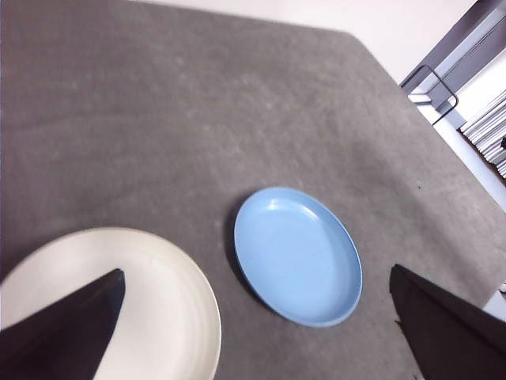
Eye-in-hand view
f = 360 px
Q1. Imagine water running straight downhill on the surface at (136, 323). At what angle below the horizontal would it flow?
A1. 2°

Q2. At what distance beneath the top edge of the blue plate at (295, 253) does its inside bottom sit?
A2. 0.7 inches

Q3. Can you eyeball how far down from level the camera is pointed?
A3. 45°

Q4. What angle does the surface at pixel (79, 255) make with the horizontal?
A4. 45°

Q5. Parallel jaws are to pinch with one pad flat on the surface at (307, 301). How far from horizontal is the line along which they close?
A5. 83°

